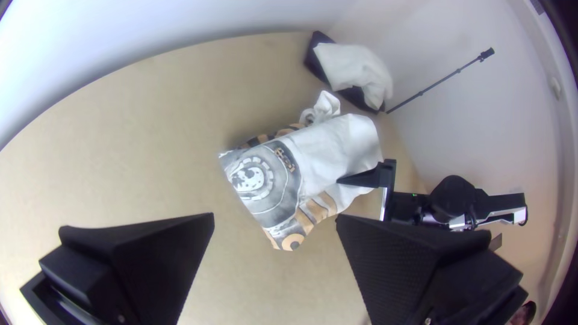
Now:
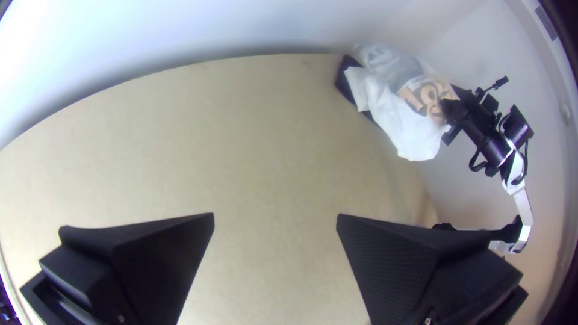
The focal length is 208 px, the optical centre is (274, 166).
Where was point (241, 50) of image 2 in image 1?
[198, 38]
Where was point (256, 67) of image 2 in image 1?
[211, 53]
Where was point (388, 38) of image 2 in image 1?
[362, 11]
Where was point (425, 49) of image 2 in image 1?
[403, 21]
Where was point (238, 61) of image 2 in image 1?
[190, 50]
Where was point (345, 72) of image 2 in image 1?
[315, 49]
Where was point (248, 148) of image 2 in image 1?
[204, 149]
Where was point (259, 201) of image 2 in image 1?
[222, 209]
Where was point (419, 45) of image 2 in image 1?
[395, 17]
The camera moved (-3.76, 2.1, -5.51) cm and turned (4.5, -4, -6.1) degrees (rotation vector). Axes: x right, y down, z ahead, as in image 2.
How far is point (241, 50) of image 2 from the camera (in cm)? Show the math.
Match in image 1: (198, 38)
Lens distortion: too large to triangulate
Estimated depth ≈ 56.8 cm
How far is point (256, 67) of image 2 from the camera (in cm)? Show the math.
Match in image 1: (211, 53)
Lens distortion: too large to triangulate
Estimated depth ≈ 45.7 cm
